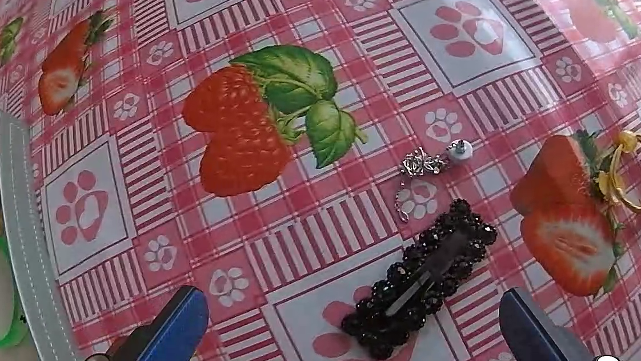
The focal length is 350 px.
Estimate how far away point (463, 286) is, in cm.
15.4
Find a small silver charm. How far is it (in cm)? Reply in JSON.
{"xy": [417, 164], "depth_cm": 16.5}
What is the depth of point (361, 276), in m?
0.15
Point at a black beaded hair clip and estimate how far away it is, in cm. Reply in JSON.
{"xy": [445, 252], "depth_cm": 15.0}
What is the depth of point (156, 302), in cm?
15.1
